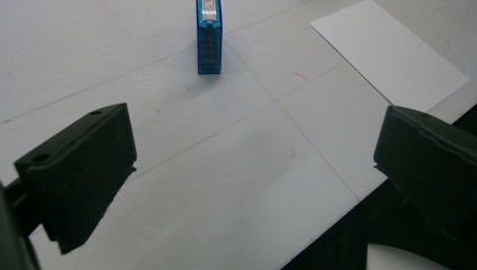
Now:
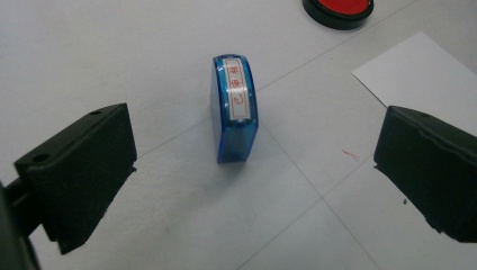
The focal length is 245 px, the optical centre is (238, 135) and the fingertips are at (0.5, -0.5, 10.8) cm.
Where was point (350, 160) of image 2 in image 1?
[300, 79]
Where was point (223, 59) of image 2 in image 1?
out of view
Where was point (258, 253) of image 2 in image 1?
[223, 130]
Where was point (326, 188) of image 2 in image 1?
[280, 95]
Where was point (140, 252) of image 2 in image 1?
[138, 122]
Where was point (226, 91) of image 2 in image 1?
[201, 12]
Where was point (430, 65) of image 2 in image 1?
[374, 22]
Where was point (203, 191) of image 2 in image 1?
[186, 90]
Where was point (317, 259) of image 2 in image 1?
[267, 136]
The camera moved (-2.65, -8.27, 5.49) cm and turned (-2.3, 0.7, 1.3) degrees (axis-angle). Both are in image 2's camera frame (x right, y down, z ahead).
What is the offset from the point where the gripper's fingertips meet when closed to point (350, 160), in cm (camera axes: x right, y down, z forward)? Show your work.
In image 1: (300, 79)
Lens distortion: small
Corrected for the turn = (300, 79) rotated by (2.3, -0.7, -1.3) degrees = (296, 67)
Shift in y = 67 - 160 = -93 px
Pixels from centre = 67 - 135 = -68 px
Depth = (focal length * move down - pixels from centre * move ahead) / shift = (245 * (-8.27) - (-68) * 5.49) / (-93) = (-2026.15 - (-373.32)) / (-93) = -1652.83 / (-93) = 17.8 cm
Right of the camera = (x - centre x) * depth / focal length = (350 - 238) * 17.8 / 245 = 8.1 cm
Down from the camera = (y - centre y) * depth / focal length = (160 - 135) * 17.8 / 245 = 1.8 cm
From the fingertips = (right, down, depth) - fingertips = (8.1, 1.8, 17.8) - (0.5, -0.5, 10.8) = (7.6, 2.3, 7.0) cm
Between the fingers? no
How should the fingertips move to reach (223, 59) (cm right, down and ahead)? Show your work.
In image 1: out of view, so can't triangulate
Estimated depth ≈ 13.6 cm
Right of the camera = (x - centre x) * depth / focal length = (223 - 238) * 13.6 / 245 = -0.8 cm
Down from the camera = (y - centre y) * depth / focal length = (59 - 135) * 13.6 / 245 = -4.2 cm
From the fingertips = (right, down, depth) - fingertips = (-0.8, -4.2, 13.6) - (0.5, -0.5, 10.8) = (-1.3, -3.7, 2.8) cm
Between the fingers? no
